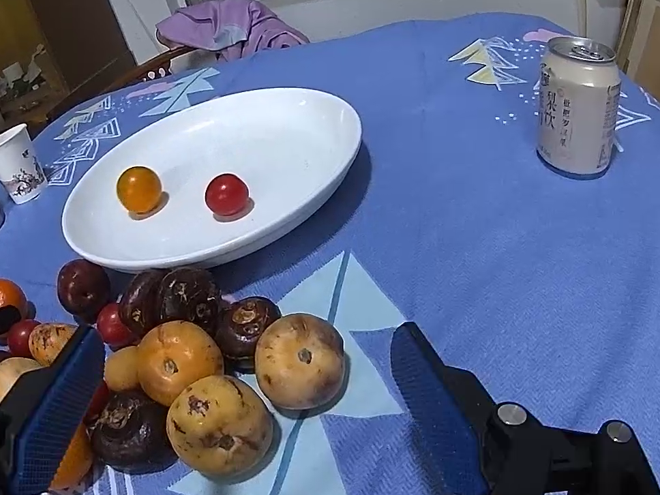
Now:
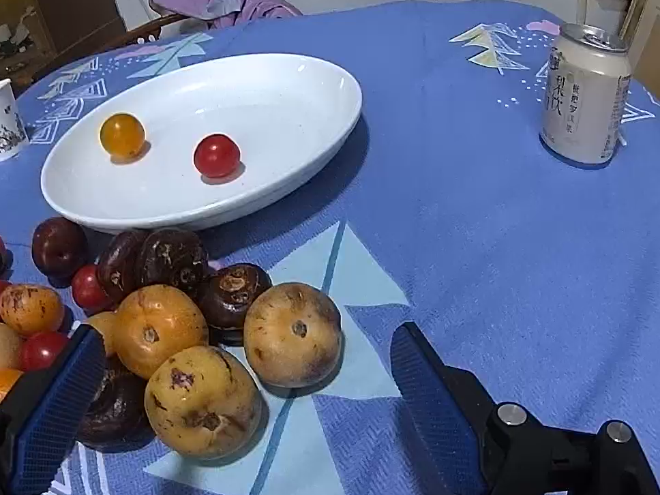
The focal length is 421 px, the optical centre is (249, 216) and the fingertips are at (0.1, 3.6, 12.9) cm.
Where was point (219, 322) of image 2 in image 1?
[233, 352]
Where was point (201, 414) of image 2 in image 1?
[217, 436]
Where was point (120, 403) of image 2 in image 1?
[145, 429]
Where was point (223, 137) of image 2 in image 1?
[231, 176]
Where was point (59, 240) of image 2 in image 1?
[83, 281]
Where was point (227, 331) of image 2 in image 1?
[241, 360]
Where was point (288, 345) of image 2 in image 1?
[294, 371]
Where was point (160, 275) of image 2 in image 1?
[177, 312]
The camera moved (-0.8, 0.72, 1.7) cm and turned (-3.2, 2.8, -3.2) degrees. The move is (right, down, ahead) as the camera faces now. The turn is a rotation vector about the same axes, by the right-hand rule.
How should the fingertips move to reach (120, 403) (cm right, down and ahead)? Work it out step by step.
Match in image 1: (145, 429)
Lens distortion: too large to triangulate
Depth: about 16.1 cm
Right of the camera: about -5.5 cm
Down from the camera: about 8.0 cm
From the fingertips = (right, down, depth) - fingertips = (-5.5, 8.0, 16.1) - (0.1, 3.6, 12.9) = (-5.6, 4.4, 3.2) cm
Would closing now pinch that exact spot? no
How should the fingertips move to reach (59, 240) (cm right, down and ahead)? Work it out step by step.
Match in image 1: (83, 281)
Lens distortion: too large to triangulate
Depth: about 24.3 cm
Right of the camera: about -11.8 cm
Down from the camera: about 1.5 cm
From the fingertips = (right, down, depth) - fingertips = (-11.8, 1.5, 24.3) - (0.1, 3.6, 12.9) = (-11.9, -2.1, 11.4) cm
Would closing now pinch that exact spot? no
